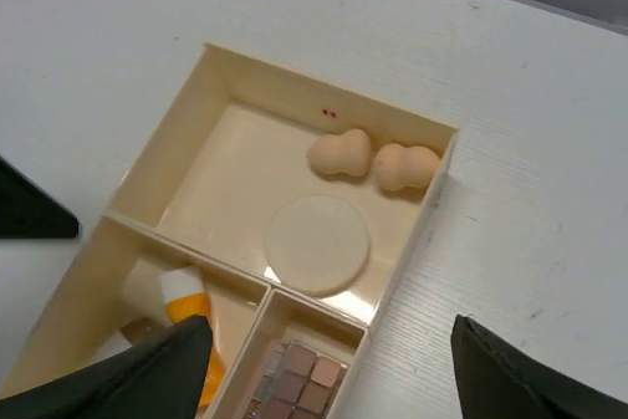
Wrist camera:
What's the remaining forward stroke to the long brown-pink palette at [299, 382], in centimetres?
8.3
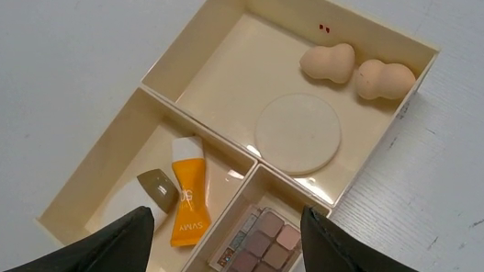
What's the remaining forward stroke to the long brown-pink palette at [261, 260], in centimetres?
6.6
